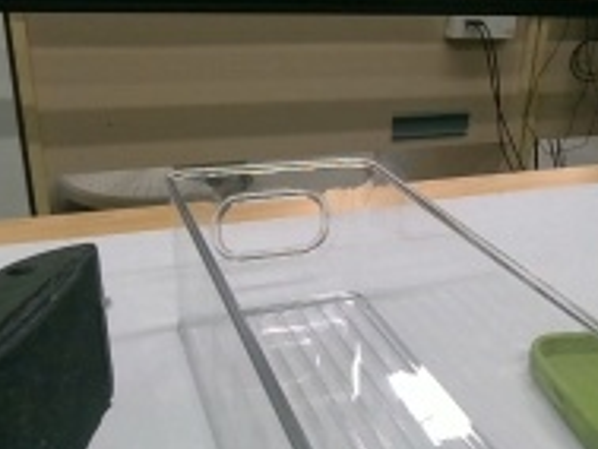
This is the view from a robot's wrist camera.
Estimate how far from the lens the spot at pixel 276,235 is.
33.8 centimeters

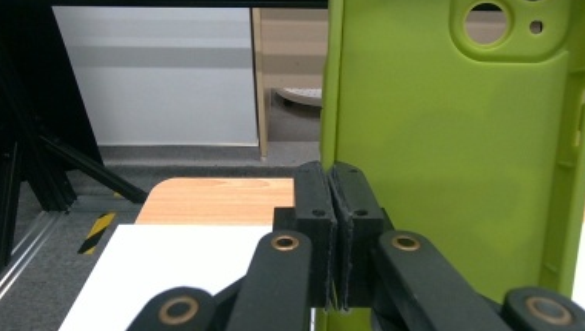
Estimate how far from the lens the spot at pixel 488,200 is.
15.0 centimeters

